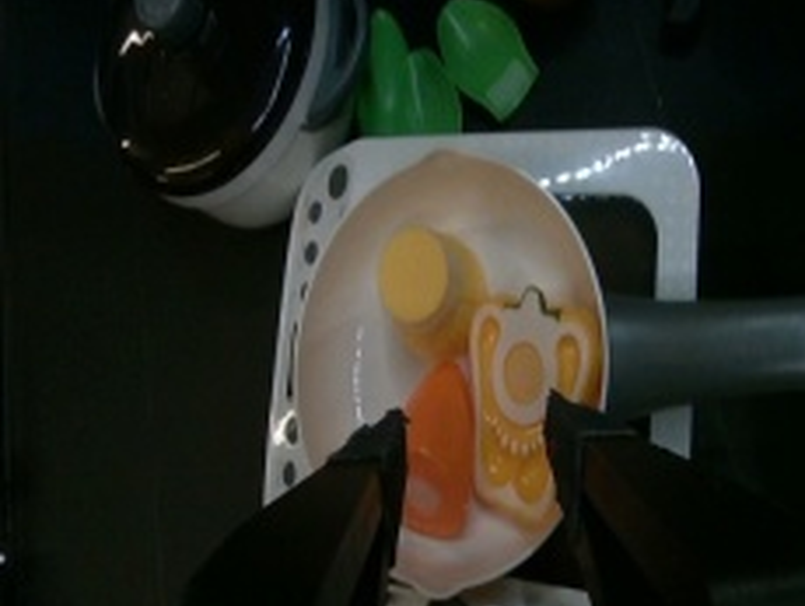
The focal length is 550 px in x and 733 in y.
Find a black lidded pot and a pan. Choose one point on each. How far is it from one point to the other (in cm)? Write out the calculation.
Black lidded pot: at (218, 68), depth ≈ 23.0 cm
Pan: at (449, 334), depth ≈ 19.8 cm
Difference in the image plane ≈ 12.9 cm
Depth difference = 23.0 - 19.8 = 3.2 cm
Distance = √(difference in the image plane² + depth difference²) = √(12.9² + 3.2²) = 13.3 cm
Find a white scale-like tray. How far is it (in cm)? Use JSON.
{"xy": [652, 208], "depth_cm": 20.5}
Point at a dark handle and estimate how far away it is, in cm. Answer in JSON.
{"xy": [778, 348], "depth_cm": 17.4}
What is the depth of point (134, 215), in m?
0.33
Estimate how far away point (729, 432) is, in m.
0.21
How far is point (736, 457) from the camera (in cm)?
21.2
